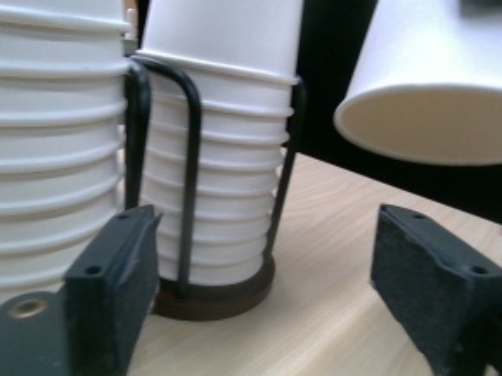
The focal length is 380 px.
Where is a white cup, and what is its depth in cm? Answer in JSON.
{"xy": [239, 33], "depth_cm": 16.7}
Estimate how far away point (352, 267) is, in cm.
28.9
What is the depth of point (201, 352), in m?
0.190
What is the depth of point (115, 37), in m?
0.134
